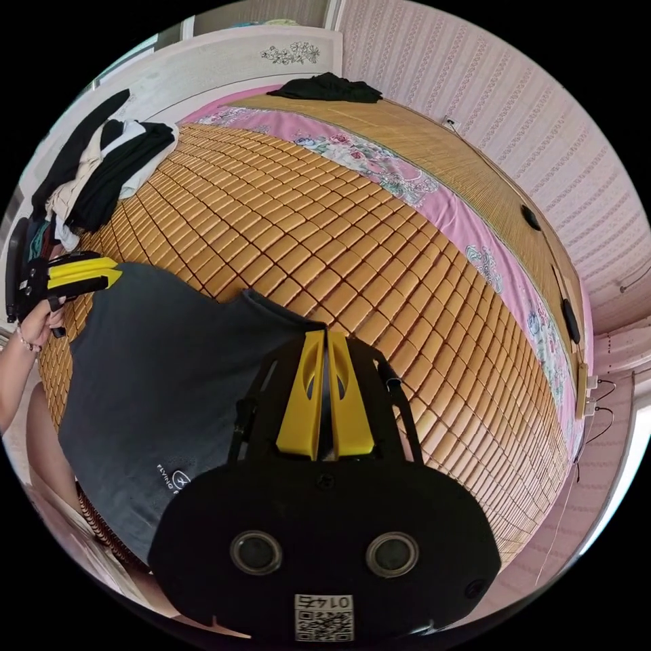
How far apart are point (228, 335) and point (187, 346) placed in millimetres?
48

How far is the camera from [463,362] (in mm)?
195

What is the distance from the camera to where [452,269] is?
22.7 centimetres

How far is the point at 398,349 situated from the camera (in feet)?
0.618

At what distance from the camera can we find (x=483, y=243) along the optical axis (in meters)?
0.258

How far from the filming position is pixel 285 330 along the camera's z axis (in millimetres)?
178

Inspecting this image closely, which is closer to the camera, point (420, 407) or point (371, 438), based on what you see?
point (371, 438)

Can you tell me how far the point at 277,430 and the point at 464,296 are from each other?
0.274m

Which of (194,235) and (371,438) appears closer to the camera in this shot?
(371,438)

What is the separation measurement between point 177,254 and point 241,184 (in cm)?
14.7

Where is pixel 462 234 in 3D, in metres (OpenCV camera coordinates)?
(0.234, -0.166, 0.253)

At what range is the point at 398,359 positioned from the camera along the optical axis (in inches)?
7.32

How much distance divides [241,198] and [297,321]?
0.210m

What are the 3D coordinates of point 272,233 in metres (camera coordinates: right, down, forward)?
(-0.066, -0.118, 0.207)

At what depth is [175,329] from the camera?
0.167m

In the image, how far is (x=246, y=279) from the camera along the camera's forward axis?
19.1 centimetres

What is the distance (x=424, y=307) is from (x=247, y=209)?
0.262 metres

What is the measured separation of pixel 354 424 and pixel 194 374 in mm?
171

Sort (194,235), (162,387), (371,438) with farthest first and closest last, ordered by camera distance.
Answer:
(194,235) → (162,387) → (371,438)

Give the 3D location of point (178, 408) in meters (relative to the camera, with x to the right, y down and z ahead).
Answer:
(-0.150, 0.078, 0.149)

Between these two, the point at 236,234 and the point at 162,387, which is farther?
the point at 236,234

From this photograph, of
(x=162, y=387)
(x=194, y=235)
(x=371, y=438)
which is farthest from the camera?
(x=194, y=235)

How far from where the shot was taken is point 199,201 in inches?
8.31
